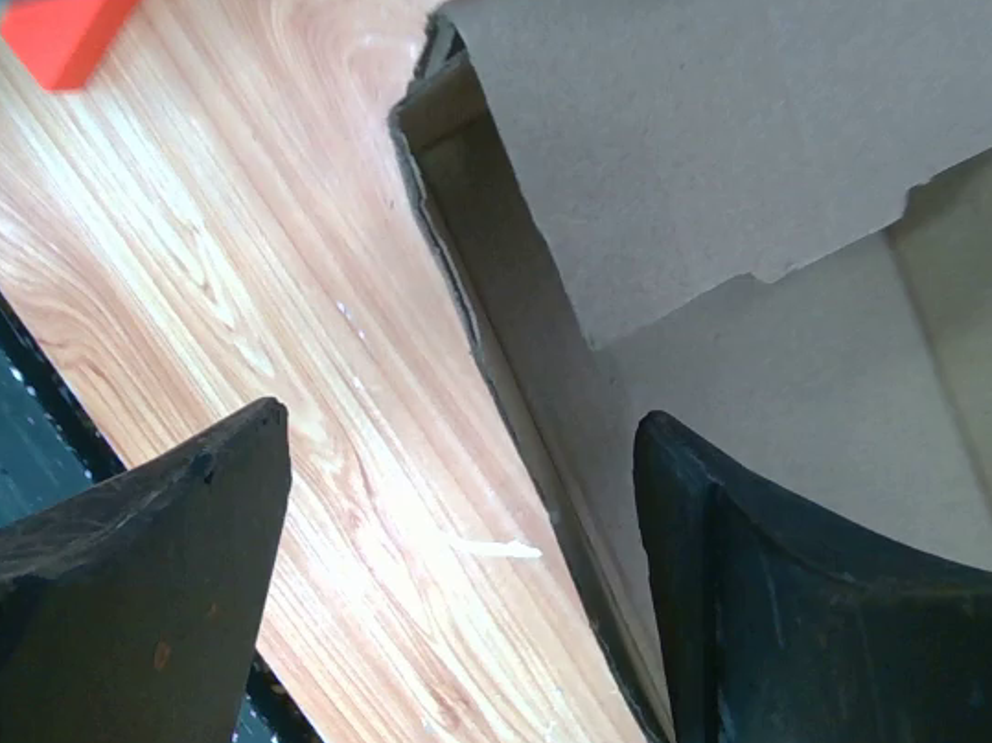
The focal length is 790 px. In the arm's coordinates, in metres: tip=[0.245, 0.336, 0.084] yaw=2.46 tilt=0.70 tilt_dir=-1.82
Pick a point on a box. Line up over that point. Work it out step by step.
Box: at (691, 100)
Where the gripper would land: (554, 334)
Offset right in the picture ≈ 0.041 m
Offset up in the picture ≈ 0.057 m
Picture right, in the arm's axes = (cos(yaw), sin(yaw)) = (cos(2.46), sin(2.46)) = (-0.777, 0.630)
Picture up, in the arm's axes = (-sin(yaw), cos(yaw)) = (-0.630, -0.777)
Move = offset right × picture right + offset up × picture up = 0.041 × (-0.777, 0.630) + 0.057 × (-0.630, -0.777) = (-0.068, -0.018) m
Target = tip + move = (0.245, 0.336) + (-0.068, -0.018) = (0.177, 0.318) m
Distance to move = √((-0.068)² + (-0.018)²) = 0.070 m
Lined up before the move (within 0.02 m)? 0.070 ≥ 0.02, so no
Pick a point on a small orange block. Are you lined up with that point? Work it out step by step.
Small orange block: at (61, 21)
Where the gripper would land: (554, 334)
Offset right in the picture ≈ -0.143 m
Offset up in the picture ≈ 0.085 m
Picture right, in the arm's axes = (cos(yaw), sin(yaw)) = (cos(2.46), sin(2.46)) = (-0.777, 0.630)
Picture up, in the arm's axes = (-sin(yaw), cos(yaw)) = (-0.630, -0.777)
Move = offset right × picture right + offset up × picture up = -0.143 × (-0.777, 0.630) + 0.085 × (-0.630, -0.777) = (0.058, -0.156) m
Target = tip + move = (0.245, 0.336) + (0.058, -0.156) = (0.303, 0.180) m
Distance to move = √(0.058² + (-0.156)²) = 0.166 m
Lined up (within 0.02 m)? 0.166 ≥ 0.02, so no
